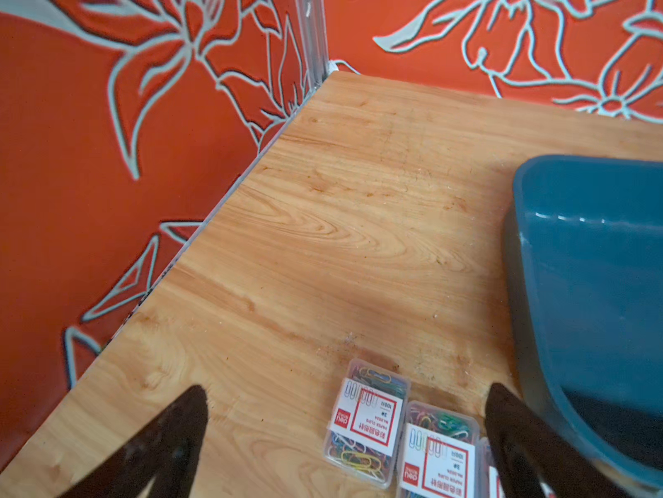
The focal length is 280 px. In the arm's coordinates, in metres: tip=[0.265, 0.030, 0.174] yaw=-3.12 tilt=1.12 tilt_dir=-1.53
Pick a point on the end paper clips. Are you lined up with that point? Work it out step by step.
End paper clips: at (366, 421)
Where the gripper would land if lowered vertically: (353, 434)
Error right in the image ≈ 0.009 m
Error up in the image ≈ 0.008 m
Image right, in the arm's axes = (cos(yaw), sin(yaw)) = (cos(-3.12), sin(-3.12)) = (-1.000, -0.022)
Image up, in the arm's axes = (-sin(yaw), cos(yaw)) = (0.022, -1.000)
Move = error right × image right + error up × image up = 0.009 × (-1.000, -0.022) + 0.008 × (0.022, -1.000) = (-0.009, -0.008) m
Goal = tip + move = (0.265, 0.030) + (-0.009, -0.008) = (0.256, 0.022) m
Distance to move = √((-0.009)² + (-0.008)²) = 0.012 m
Lined up (within 0.02 m)? 0.012 < 0.02, so yes
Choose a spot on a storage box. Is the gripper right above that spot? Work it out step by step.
Storage box: at (631, 279)
Where the gripper would land if lowered vertically: (353, 434)
Error right in the image ≈ 0.275 m
Error up in the image ≈ 0.118 m
Image right, in the arm's axes = (cos(yaw), sin(yaw)) = (cos(-3.12), sin(-3.12)) = (-1.000, -0.022)
Image up, in the arm's axes = (-sin(yaw), cos(yaw)) = (0.022, -1.000)
Move = error right × image right + error up × image up = 0.275 × (-1.000, -0.022) + 0.118 × (0.022, -1.000) = (-0.272, -0.124) m
Goal = tip + move = (0.265, 0.030) + (-0.272, -0.124) = (-0.007, -0.094) m
Distance to move = √((-0.272)² + (-0.124)²) = 0.299 m
Lined up (within 0.02 m)? 0.299 ≥ 0.02, so no
